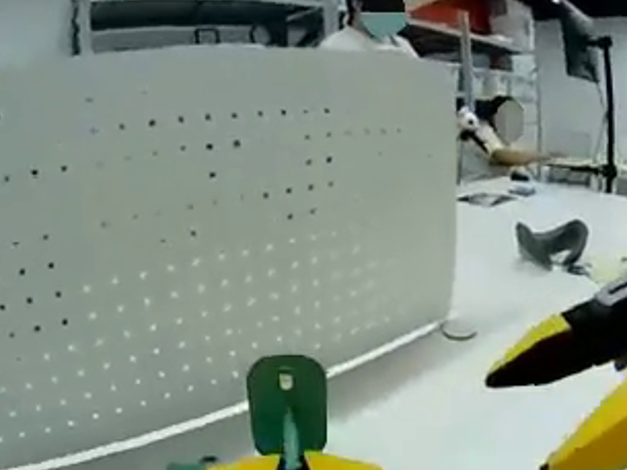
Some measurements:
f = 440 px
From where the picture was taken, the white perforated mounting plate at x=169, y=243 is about 367 mm away.
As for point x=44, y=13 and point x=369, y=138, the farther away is point x=44, y=13.
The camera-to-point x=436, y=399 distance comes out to 449 mm.
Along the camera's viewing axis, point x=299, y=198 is 435 mm out.
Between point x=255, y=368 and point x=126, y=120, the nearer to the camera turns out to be point x=255, y=368.
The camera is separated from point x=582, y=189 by 1685 mm.
